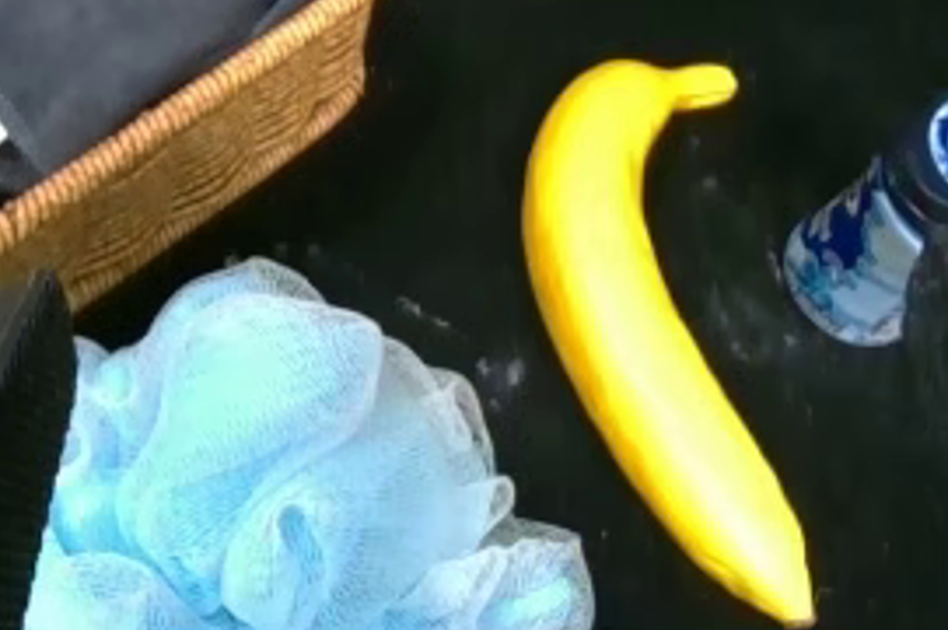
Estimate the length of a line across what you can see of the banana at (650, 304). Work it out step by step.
Physical size ≈ 15.5 cm
Edges: (614, 65), (690, 559)
Size in pixels = √((690 − 614)² + (559 − 65)²) = 500 px
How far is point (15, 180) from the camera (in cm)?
29.8
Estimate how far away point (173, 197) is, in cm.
31.9
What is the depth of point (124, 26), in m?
0.297
